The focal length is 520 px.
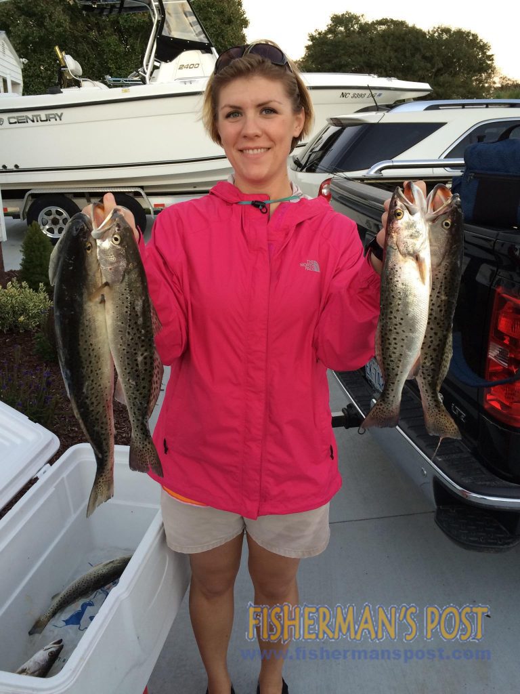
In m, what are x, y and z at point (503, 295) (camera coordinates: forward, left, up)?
(2.16, -1.00, 0.21)

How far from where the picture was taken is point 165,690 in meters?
2.34

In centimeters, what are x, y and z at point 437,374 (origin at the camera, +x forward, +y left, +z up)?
(163, -55, -9)

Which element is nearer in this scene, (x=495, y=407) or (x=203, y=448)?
(x=203, y=448)

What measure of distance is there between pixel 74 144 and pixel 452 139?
21.7 ft

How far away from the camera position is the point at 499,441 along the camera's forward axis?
228 cm

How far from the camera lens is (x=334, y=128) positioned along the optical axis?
6.30 metres

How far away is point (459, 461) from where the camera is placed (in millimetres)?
2426

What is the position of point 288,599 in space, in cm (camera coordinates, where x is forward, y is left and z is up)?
(215, -12, -104)

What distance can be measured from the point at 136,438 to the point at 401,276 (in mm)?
910

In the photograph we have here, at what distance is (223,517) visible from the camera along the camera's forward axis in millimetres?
1922

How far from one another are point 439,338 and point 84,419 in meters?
1.07

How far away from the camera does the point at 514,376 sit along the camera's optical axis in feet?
6.98

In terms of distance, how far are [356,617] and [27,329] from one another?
4.38 m

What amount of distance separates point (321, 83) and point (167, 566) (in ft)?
30.3

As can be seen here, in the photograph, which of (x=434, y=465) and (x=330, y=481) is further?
(x=434, y=465)

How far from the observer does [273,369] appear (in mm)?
1786

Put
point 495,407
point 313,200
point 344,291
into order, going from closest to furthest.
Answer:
point 344,291
point 313,200
point 495,407

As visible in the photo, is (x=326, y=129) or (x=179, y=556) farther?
(x=326, y=129)

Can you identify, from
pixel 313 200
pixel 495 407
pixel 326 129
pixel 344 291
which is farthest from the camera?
pixel 326 129

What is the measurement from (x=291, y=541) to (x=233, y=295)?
3.06ft

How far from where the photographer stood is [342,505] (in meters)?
3.50

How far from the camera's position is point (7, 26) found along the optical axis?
25.3m
